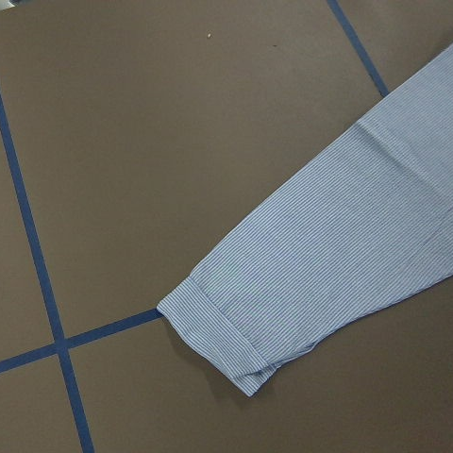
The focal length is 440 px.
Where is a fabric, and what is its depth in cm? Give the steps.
Position in the image: (361, 231)
Opposite edges: (305, 167), (413, 294)
Size in pixels = √((413 - 305)² + (294 - 167)²) = 167 px
Physical size ≈ 15.9 cm
Distance = focal length · physical size / size in pixels = 440 · 15.9 / 167 = 41.9 cm
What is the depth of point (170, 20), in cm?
51.0
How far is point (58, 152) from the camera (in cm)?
46.6
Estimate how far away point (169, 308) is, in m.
0.415
